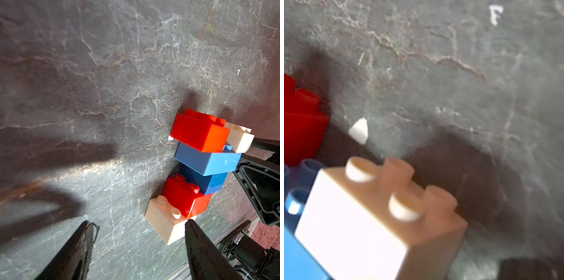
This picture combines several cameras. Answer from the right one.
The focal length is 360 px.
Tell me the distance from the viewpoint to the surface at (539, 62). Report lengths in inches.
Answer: The depth is 3.8in.
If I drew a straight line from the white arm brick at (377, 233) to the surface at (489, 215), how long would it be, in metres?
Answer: My estimate is 0.035m.
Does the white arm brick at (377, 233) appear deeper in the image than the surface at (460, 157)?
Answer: no
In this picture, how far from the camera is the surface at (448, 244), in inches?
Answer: Depth: 3.8in.
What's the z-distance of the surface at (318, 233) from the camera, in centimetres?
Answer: The surface at (318, 233) sits about 9.3cm away.
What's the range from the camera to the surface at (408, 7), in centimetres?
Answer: Roughly 11.9cm.
